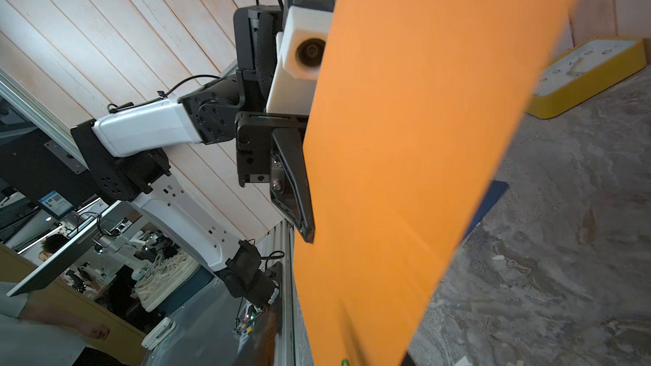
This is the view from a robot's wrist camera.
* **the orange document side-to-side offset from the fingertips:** 2.2 centimeters to the right
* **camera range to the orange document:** 4.7 centimeters
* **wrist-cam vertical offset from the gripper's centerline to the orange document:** 9.0 centimeters up
